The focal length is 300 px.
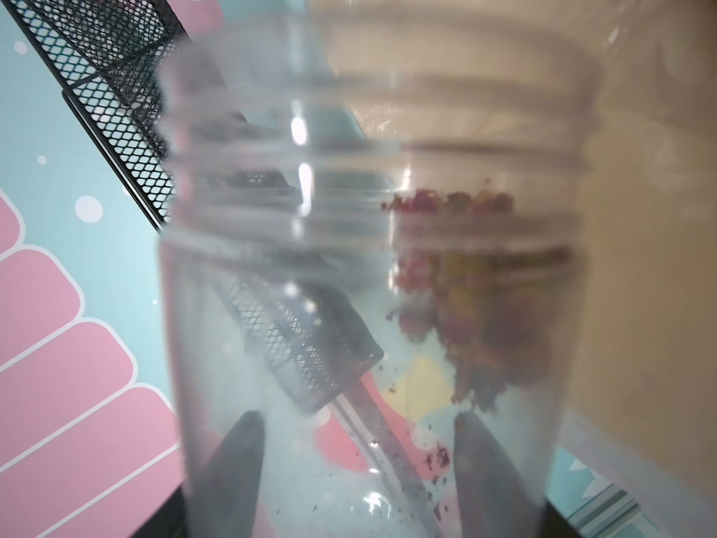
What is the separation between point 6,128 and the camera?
0.346m

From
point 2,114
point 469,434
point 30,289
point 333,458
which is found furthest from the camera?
point 30,289

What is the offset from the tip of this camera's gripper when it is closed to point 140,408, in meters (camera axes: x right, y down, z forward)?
(-0.303, 0.133, 0.325)

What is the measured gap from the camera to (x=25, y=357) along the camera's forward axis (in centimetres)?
39.1

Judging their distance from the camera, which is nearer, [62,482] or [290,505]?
[290,505]

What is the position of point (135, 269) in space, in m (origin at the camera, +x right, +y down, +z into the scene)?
(-0.292, 0.000, 0.392)

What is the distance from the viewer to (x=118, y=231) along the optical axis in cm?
38.3

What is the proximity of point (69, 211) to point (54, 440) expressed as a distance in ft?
0.958

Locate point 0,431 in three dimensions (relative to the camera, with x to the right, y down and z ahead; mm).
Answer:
(-472, 200, 401)

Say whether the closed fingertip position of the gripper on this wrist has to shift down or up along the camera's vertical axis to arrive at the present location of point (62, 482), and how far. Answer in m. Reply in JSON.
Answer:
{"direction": "down", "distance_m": 0.228}

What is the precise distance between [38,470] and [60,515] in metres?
0.071

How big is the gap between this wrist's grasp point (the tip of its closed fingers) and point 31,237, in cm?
49.7

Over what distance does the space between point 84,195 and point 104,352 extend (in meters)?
0.192

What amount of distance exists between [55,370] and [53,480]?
0.495 ft

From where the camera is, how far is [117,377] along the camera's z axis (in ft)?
1.347

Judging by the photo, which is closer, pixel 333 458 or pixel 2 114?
pixel 333 458

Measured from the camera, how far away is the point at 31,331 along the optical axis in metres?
0.387

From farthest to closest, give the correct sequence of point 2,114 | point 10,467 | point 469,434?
point 10,467
point 2,114
point 469,434

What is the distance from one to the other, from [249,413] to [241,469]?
0.073 feet

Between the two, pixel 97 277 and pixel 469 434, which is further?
pixel 97 277

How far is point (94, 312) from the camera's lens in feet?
1.293

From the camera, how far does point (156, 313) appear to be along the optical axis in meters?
0.403

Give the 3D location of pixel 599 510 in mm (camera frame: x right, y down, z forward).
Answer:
(411, 386, 523)

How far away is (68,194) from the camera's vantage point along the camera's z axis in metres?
0.368

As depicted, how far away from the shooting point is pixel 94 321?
0.396m

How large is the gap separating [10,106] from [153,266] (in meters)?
0.224

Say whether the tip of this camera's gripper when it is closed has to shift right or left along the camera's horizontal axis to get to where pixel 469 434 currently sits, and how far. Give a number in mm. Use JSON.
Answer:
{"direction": "right", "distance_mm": 34}
